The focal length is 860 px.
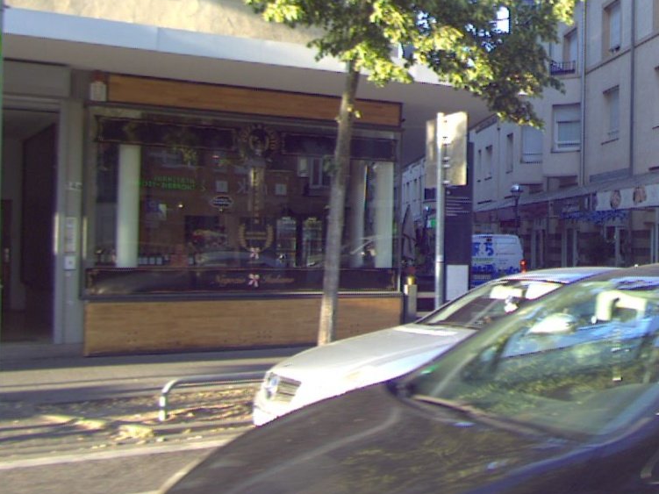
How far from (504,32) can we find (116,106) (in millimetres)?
5783

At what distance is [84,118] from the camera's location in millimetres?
13711

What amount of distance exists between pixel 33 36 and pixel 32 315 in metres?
6.06

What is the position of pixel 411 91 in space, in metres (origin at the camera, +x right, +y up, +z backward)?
(1.28, 2.28, -13.17)

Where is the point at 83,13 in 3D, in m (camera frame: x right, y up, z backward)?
(-2.69, 2.54, -10.41)

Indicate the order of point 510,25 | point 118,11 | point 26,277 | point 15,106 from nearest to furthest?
point 510,25 < point 118,11 < point 15,106 < point 26,277

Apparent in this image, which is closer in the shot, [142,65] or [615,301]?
[615,301]

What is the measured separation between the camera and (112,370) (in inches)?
416

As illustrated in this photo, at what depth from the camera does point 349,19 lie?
29.4 feet

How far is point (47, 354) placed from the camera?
39.4ft

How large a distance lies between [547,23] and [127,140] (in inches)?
246

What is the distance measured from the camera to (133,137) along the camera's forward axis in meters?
12.3

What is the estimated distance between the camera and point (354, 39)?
9.05 metres

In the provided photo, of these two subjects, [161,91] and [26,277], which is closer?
[161,91]

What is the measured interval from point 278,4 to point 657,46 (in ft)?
58.8

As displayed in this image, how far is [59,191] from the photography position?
39.9 feet

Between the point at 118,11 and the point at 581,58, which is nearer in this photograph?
the point at 118,11

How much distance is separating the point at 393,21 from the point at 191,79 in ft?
17.7

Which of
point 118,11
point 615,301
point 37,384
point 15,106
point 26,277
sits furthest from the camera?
point 26,277

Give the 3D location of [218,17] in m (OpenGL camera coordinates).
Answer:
(-1.51, 3.15, -12.77)

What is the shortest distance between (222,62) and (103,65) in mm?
1664

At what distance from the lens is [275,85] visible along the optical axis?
12903 millimetres

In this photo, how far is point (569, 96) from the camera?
97.9ft
